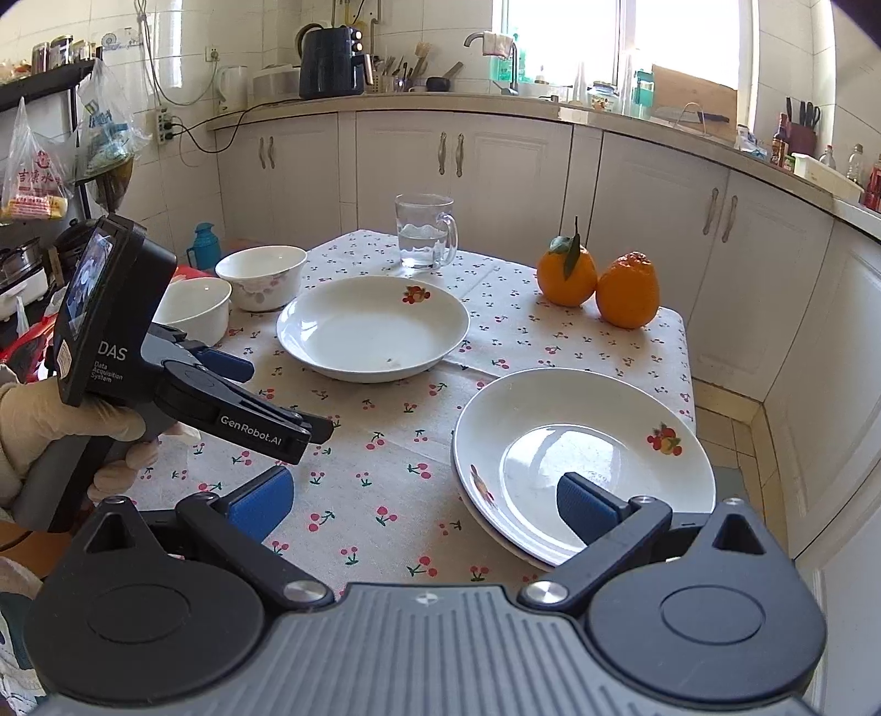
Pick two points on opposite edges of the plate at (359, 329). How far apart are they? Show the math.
Real size ≈ 17.8 cm
Edge pixels: (277, 329), (467, 329)
Size in the image = 467 − 277 = 190 px
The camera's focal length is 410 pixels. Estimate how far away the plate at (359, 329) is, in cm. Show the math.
Distance from the camera = focal length × real size ÷ size in the image = 410 × 17.8 ÷ 190 = 38.4 cm
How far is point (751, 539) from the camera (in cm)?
6.3
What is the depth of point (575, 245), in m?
0.442
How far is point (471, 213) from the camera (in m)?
1.256
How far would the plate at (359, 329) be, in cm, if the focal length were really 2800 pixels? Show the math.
Distance from the camera = focal length × real size ÷ size in the image = 2800 × 17.8 ÷ 190 = 262.3 cm
